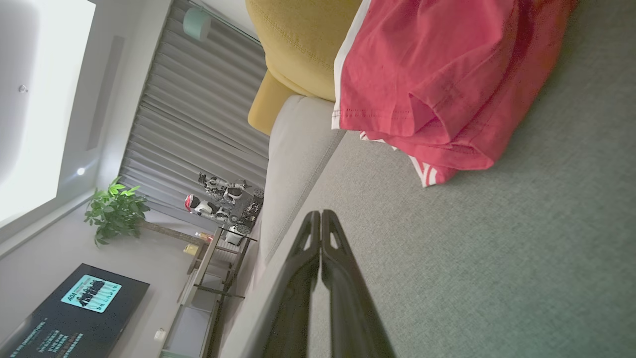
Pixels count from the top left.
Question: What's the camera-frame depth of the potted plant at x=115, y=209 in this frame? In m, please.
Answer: Roughly 2.94 meters

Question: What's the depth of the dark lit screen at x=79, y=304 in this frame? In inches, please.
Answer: Roughly 85 inches

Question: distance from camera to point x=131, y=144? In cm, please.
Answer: Roughly 353 centimeters

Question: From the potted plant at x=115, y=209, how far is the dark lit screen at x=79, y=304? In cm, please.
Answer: Roughly 119 centimeters

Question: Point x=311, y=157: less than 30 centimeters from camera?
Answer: No

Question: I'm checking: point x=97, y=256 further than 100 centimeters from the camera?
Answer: Yes

